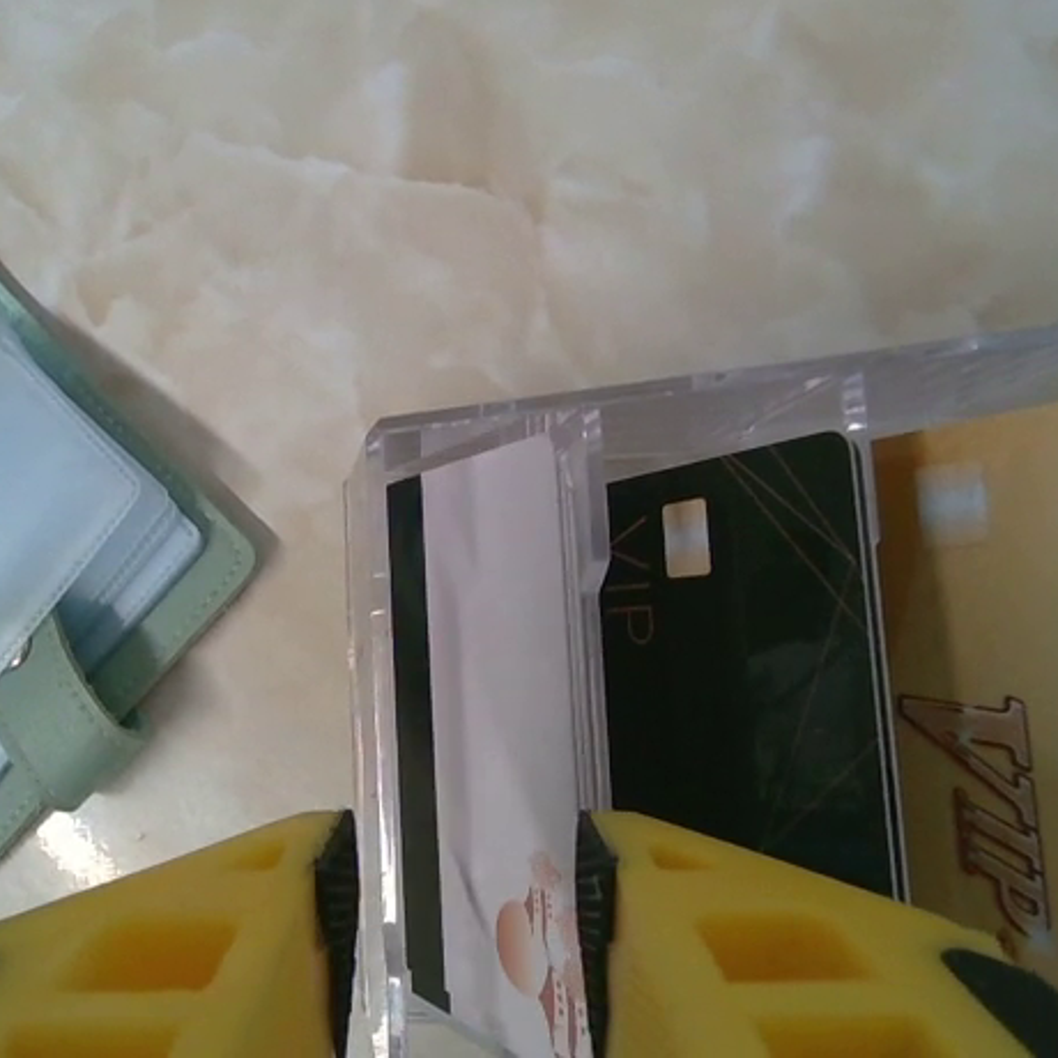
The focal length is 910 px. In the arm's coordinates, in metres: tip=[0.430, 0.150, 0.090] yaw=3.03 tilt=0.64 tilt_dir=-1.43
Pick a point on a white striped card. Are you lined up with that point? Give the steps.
White striped card: pixel (486, 645)
Spot straight below the gripper: (513, 806)
Offset right in the image ≈ -0.004 m
Offset up in the image ≈ 0.024 m
Image right, in the arm's axes = (cos(yaw), sin(yaw)) = (cos(3.03), sin(3.03)) = (-0.994, 0.111)
Image up, in the arm's axes = (-sin(yaw), cos(yaw)) = (-0.111, -0.994)
Move = offset right × image right + offset up × image up = -0.004 × (-0.994, 0.111) + 0.024 × (-0.111, -0.994) = (0.001, -0.024) m
Goal = tip + move = (0.430, 0.150) + (0.001, -0.024) = (0.431, 0.126) m
Distance to move = √(0.001² + (-0.024)²) = 0.024 m
Lined up (within 0.02 m)? 0.024 ≥ 0.02, so no
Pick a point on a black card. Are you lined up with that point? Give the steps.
Black card: pixel (737, 645)
Spot straight below the gripper: (513, 806)
Offset right in the image ≈ 0.032 m
Offset up in the image ≈ 0.023 m
Image right, in the arm's axes = (cos(yaw), sin(yaw)) = (cos(3.03), sin(3.03)) = (-0.994, 0.111)
Image up, in the arm's axes = (-sin(yaw), cos(yaw)) = (-0.111, -0.994)
Move = offset right × image right + offset up × image up = 0.032 × (-0.994, 0.111) + 0.023 × (-0.111, -0.994) = (-0.034, -0.019) m
Goal = tip + move = (0.430, 0.150) + (-0.034, -0.019) = (0.396, 0.131) m
Distance to move = √((-0.034)² + (-0.019)²) = 0.039 m
Lined up (within 0.02 m)? 0.039 ≥ 0.02, so no
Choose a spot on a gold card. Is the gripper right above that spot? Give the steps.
Gold card: pixel (1038, 645)
Spot straight below the gripper: (513, 806)
Offset right in the image ≈ 0.064 m
Offset up in the image ≈ 0.021 m
Image right, in the arm's axes = (cos(yaw), sin(yaw)) = (cos(3.03), sin(3.03)) = (-0.994, 0.111)
Image up, in the arm's axes = (-sin(yaw), cos(yaw)) = (-0.111, -0.994)
Move = offset right × image right + offset up × image up = 0.064 × (-0.994, 0.111) + 0.021 × (-0.111, -0.994) = (-0.066, -0.014) m
Goal = tip + move = (0.430, 0.150) + (-0.066, -0.014) = (0.364, 0.136) m
Distance to move = √((-0.066)² + (-0.014)²) = 0.067 m
Lined up (within 0.02 m)? 0.067 ≥ 0.02, so no
